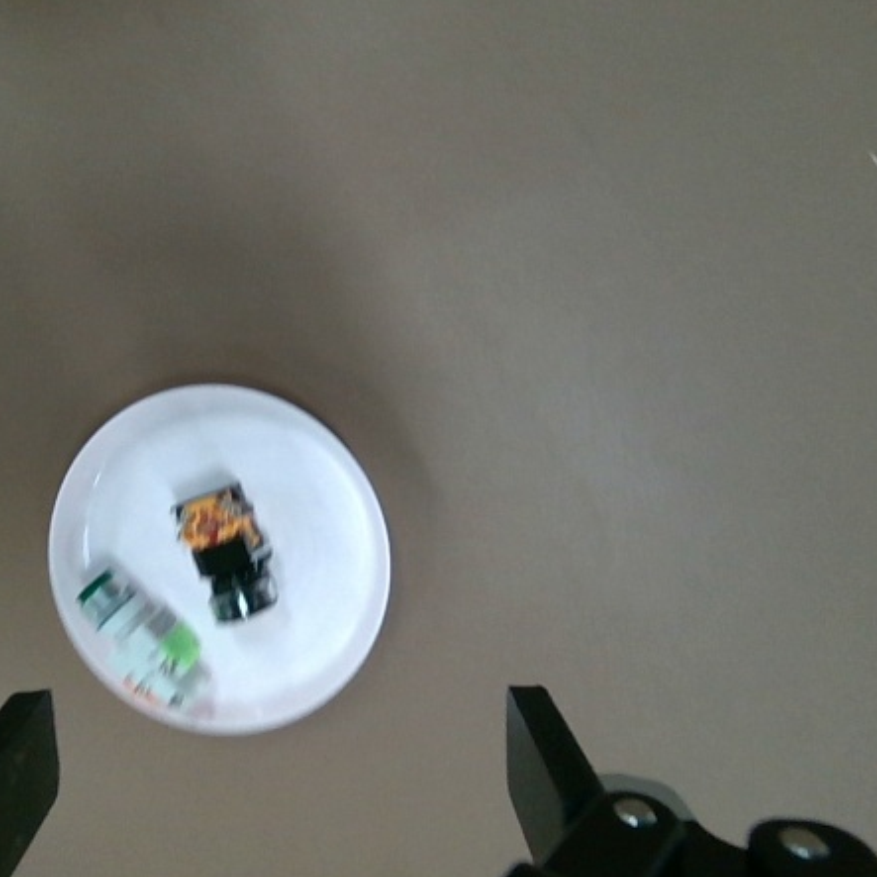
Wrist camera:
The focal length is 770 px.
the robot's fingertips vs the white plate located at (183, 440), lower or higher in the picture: lower
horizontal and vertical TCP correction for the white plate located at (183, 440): left: 6.5 centimetres; up: 2.2 centimetres
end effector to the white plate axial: 24.6 centimetres
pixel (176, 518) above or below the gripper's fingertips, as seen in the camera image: above
